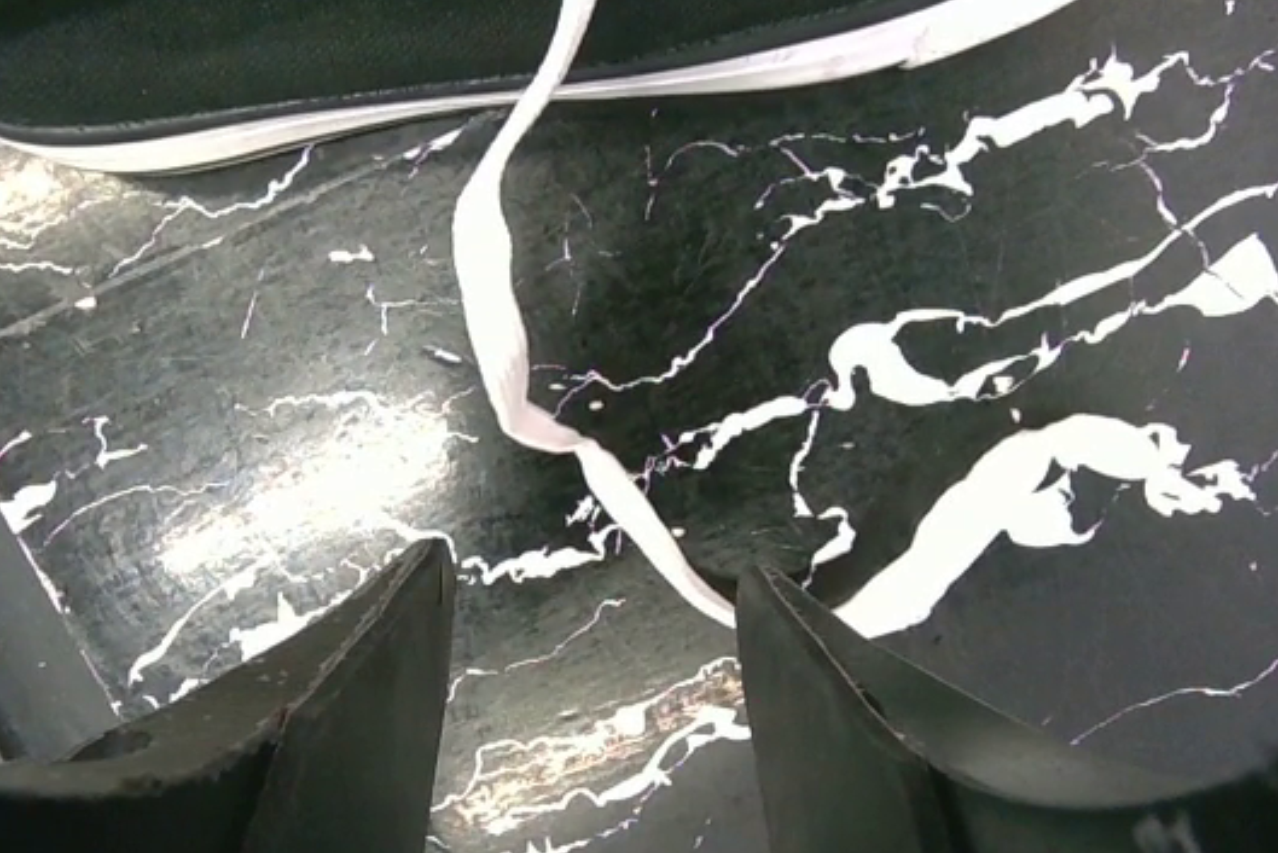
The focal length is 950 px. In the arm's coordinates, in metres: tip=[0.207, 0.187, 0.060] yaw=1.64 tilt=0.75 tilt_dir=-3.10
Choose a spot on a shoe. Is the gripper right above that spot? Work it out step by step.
Shoe: at (155, 18)
Where the gripper would land: (582, 525)
Gap right in the image ≈ -0.062 m
Gap up in the image ≈ 0.087 m
Image right, in the arm's axes = (cos(yaw), sin(yaw)) = (cos(1.64), sin(1.64)) = (-0.069, 0.998)
Image up, in the arm's axes = (-sin(yaw), cos(yaw)) = (-0.998, -0.069)
Move = gap right · image right + gap up · image up = -0.062 · (-0.069, 0.998) + 0.087 · (-0.998, -0.069) = (-0.083, -0.068) m
New position = tip + move = (0.207, 0.187) + (-0.083, -0.068) = (0.124, 0.119) m
Distance to move = √((-0.083)² + (-0.068)²) = 0.107 m
Lined up (within 0.02 m)? 0.107 ≥ 0.02, so no
